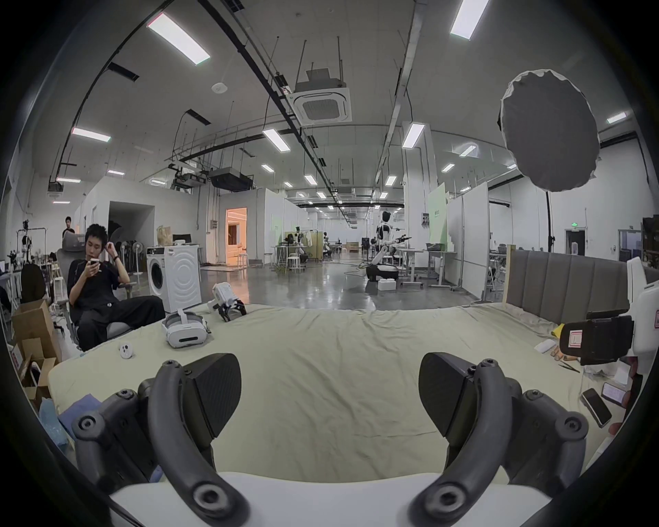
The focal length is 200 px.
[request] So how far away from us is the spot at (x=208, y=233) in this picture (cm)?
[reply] 640.6cm
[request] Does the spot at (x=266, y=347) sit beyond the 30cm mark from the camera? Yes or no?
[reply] yes
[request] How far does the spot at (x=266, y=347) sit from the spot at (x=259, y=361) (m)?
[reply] 0.089m
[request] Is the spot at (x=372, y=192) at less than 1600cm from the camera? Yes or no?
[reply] yes
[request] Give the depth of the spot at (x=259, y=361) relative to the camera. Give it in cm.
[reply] 54.3cm
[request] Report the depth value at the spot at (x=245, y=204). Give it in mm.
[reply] 6729mm
